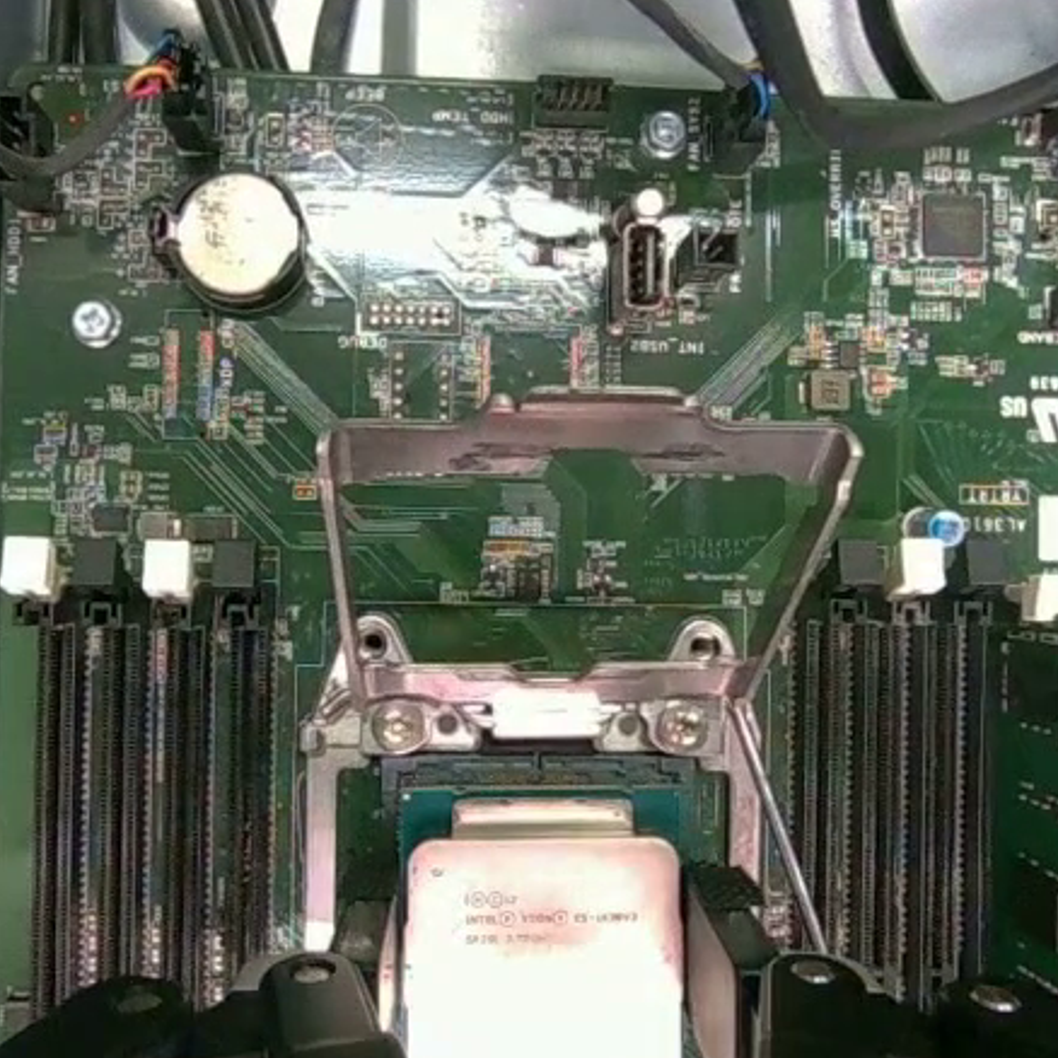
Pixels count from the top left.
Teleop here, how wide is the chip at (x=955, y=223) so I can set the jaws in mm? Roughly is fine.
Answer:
Approximately 12 millimeters.
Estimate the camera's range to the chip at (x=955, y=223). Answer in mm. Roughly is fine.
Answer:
Approximately 166 millimeters.
